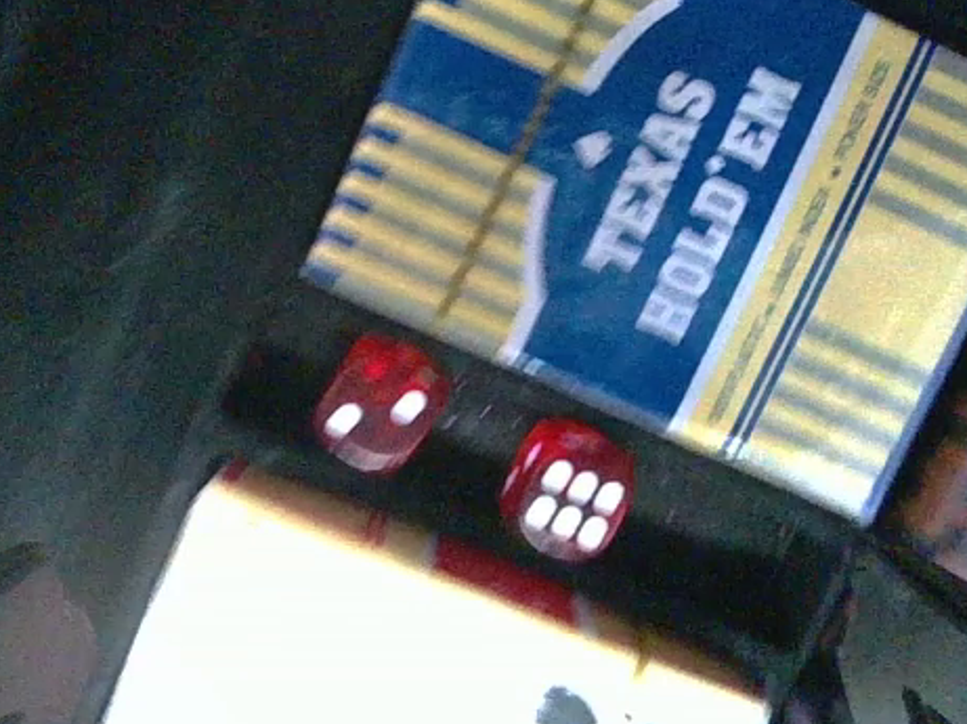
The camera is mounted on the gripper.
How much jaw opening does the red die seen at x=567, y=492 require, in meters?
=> I'd say 0.018 m.
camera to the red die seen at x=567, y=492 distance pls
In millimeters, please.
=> Roughly 125 mm from the viewpoint.
